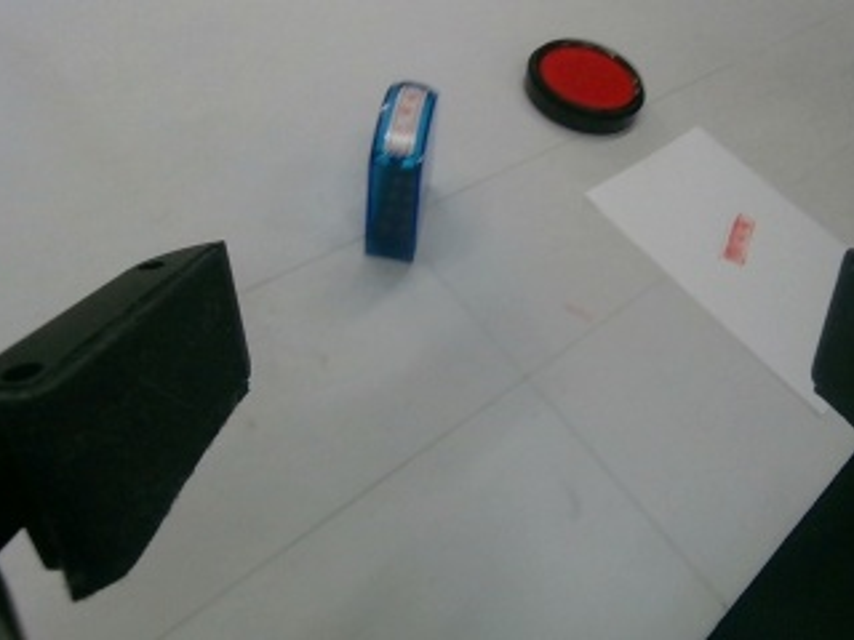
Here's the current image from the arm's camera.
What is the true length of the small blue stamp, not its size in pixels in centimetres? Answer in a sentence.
The object referred to as the small blue stamp is roughly 7.0 cm long.
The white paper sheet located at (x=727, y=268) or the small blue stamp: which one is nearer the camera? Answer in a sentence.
Of the white paper sheet and the small blue stamp, the camera is closer to the small blue stamp.
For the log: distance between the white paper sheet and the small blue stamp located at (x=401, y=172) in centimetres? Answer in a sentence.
The white paper sheet and the small blue stamp are 16.7 cm apart.
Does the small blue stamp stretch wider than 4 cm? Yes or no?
no
